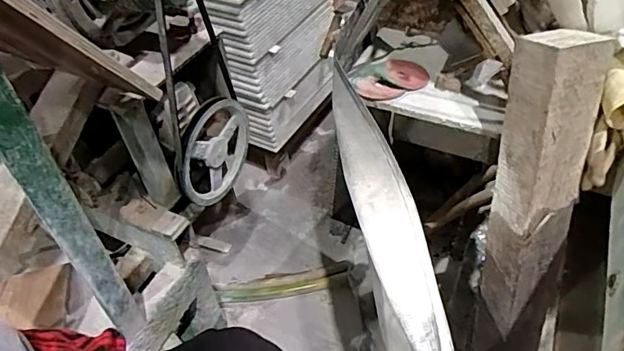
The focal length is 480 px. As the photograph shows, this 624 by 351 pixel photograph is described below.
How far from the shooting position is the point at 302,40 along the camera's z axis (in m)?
1.388

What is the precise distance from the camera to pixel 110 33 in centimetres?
70.4

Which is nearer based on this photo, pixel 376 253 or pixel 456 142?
pixel 376 253

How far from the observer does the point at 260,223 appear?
1.479m

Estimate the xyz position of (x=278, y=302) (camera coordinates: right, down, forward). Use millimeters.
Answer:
(-91, 343, 1287)

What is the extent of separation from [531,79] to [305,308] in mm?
873

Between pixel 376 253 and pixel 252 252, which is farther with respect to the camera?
pixel 252 252

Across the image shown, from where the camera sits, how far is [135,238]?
0.939m

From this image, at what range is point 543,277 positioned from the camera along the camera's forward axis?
71.7 centimetres

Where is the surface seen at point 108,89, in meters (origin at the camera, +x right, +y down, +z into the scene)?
(-0.311, -0.131, 0.727)

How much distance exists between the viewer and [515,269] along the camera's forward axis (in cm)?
71.1

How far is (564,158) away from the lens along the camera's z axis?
0.626 meters

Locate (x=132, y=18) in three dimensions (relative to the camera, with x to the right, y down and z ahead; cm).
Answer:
(-27.1, -23.6, 71.6)

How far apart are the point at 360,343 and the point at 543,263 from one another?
2.087ft

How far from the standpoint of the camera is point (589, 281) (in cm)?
77.1

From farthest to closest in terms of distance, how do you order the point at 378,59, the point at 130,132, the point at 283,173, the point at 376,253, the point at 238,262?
the point at 283,173
the point at 238,262
the point at 378,59
the point at 130,132
the point at 376,253

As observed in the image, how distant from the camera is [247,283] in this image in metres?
1.316

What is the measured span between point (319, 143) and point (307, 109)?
0.199 m

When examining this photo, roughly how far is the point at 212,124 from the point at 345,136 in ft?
1.128

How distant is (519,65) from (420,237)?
10.15 inches

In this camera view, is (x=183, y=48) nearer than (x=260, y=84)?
Yes

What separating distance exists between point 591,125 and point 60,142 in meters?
0.701

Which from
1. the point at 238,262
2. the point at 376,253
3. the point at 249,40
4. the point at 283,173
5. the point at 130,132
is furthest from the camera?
the point at 283,173
